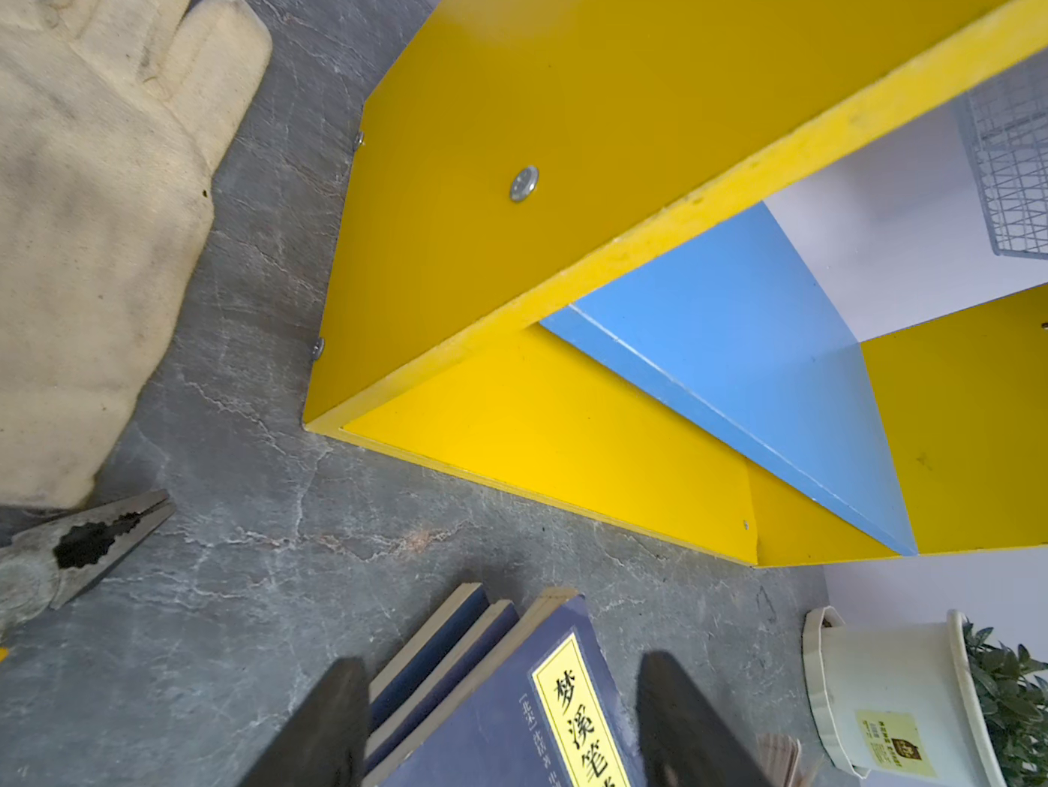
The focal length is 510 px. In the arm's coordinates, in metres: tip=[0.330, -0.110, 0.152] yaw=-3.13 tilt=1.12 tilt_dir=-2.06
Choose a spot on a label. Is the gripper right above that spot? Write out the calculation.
Label: at (588, 749)
Spot straight below the gripper: (220, 676)
Gap right in the picture ≈ 0.160 m
Gap up in the picture ≈ -0.033 m
Picture right, in the arm's axes = (cos(yaw), sin(yaw)) = (cos(-3.13), sin(-3.13)) = (-1.000, -0.012)
Picture up, in the arm's axes = (-sin(yaw), cos(yaw)) = (0.012, -1.000)
Move = gap right × picture right + gap up × picture up = 0.160 × (-1.000, -0.012) + (-0.033) × (0.012, -1.000) = (-0.160, 0.031) m
Target = tip + move = (0.330, -0.110) + (-0.160, 0.031) = (0.170, -0.079) m
Length of the move = √((-0.160)² + 0.031²) = 0.163 m
Lined up (within 0.02 m)? 0.163 ≥ 0.02, so no
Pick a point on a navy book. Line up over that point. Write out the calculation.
Navy book: at (513, 774)
Spot straight below the gripper: (220, 676)
Gap right in the picture ≈ 0.115 m
Gap up in the picture ≈ -0.037 m
Picture right, in the arm's axes = (cos(yaw), sin(yaw)) = (cos(-3.13), sin(-3.13)) = (-1.000, -0.012)
Picture up, in the arm's axes = (-sin(yaw), cos(yaw)) = (0.012, -1.000)
Move = gap right × picture right + gap up × picture up = 0.115 × (-1.000, -0.012) + (-0.037) × (0.012, -1.000) = (-0.115, 0.036) m
Target = tip + move = (0.330, -0.110) + (-0.115, 0.036) = (0.215, -0.074) m
Length of the move = √((-0.115)² + 0.036²) = 0.121 m
Lined up already (within 0.02 m)? 0.121 ≥ 0.02, so no
